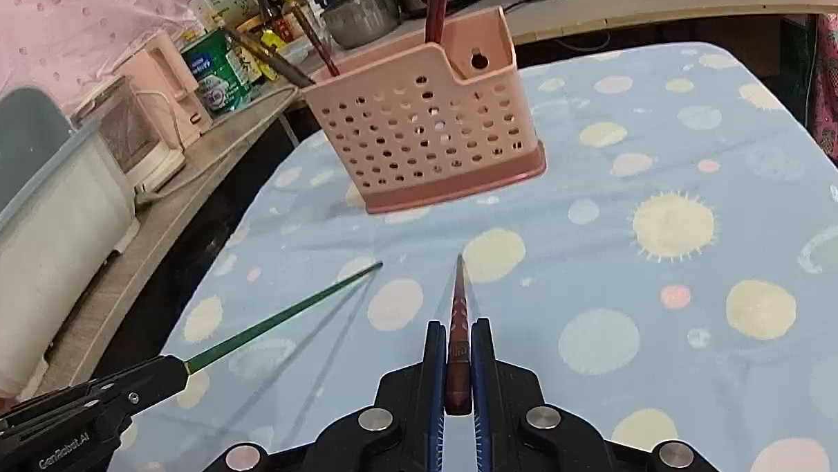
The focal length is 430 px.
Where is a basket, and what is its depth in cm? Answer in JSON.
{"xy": [424, 122], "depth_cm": 35.4}
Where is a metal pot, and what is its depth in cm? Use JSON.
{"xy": [362, 16], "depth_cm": 87.9}
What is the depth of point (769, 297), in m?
0.212
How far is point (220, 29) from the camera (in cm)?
81.0
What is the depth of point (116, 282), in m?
0.410
